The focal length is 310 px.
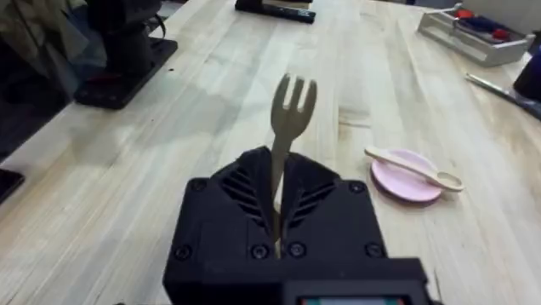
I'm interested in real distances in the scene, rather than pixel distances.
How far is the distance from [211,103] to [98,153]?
0.518 feet

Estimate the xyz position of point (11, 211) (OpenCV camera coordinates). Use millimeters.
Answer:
(-243, 55, 295)

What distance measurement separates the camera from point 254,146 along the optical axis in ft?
1.253

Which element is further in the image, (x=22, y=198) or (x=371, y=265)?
(x=22, y=198)

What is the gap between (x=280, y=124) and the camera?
19.8cm

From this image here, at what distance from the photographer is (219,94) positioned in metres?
0.459

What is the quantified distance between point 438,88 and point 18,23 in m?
1.388

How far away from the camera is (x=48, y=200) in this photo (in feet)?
1.005

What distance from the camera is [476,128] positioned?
444 millimetres

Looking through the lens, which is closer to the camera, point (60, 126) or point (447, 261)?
point (447, 261)

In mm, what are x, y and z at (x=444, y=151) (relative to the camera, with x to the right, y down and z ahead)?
(225, -2, 400)

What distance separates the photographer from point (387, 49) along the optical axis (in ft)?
2.025

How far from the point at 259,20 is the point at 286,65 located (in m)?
0.198

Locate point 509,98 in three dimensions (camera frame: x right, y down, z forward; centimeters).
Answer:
(39.4, -8.9, 50.7)

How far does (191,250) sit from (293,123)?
10.4 cm

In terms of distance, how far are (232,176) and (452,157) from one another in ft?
1.116

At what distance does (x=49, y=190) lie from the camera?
31.6cm

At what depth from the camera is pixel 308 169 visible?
0.168m

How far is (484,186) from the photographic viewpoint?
0.360 meters

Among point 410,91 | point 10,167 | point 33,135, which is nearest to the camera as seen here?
point 10,167

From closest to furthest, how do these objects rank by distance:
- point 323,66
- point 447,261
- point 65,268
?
point 65,268 < point 447,261 < point 323,66

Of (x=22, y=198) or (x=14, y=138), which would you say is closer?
(x=22, y=198)

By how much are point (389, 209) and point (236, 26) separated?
49.0 centimetres
